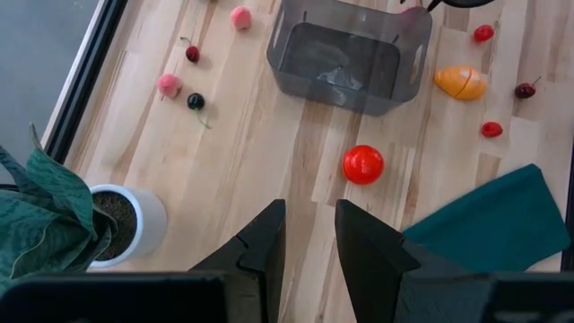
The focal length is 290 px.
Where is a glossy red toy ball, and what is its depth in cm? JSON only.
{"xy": [363, 161], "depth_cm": 38.7}
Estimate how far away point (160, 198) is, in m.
0.41
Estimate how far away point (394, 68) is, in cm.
45.1
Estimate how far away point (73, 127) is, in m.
0.42
